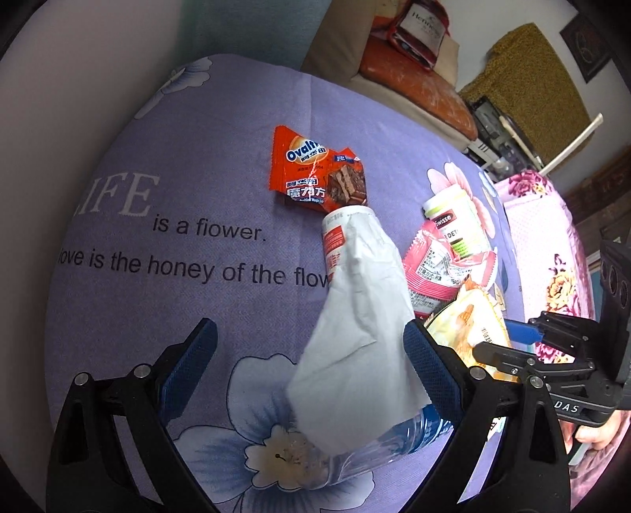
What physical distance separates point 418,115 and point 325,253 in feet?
2.97

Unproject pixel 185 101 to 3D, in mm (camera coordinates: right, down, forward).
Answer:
(-131, -165, 194)

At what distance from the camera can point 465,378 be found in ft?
0.21

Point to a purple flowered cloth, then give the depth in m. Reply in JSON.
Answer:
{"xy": [165, 299], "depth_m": 0.140}

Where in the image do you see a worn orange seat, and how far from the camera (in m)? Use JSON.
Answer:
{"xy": [414, 79], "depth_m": 0.689}

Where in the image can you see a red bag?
[422, 28]

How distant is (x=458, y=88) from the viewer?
103.0 cm

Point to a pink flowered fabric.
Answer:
(552, 245)

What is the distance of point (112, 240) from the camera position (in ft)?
0.44

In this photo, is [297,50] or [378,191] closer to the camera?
[378,191]

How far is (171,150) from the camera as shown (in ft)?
0.57

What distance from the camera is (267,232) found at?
182 millimetres

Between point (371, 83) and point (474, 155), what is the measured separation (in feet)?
2.98

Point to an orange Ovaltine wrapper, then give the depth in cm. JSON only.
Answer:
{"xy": [315, 169], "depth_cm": 16.3}

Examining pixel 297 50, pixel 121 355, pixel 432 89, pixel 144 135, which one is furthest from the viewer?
pixel 432 89

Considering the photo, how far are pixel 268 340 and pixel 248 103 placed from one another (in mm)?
235

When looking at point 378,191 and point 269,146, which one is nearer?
point 269,146

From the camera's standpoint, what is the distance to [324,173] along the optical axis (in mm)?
165

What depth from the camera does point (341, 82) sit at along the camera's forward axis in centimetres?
70.1

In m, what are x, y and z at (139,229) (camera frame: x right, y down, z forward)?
(-0.124, -0.020, 0.146)

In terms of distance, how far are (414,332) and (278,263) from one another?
0.353 ft

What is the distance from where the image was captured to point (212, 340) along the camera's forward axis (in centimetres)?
10.7

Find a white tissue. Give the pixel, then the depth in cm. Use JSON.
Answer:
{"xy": [363, 327], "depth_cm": 12.6}
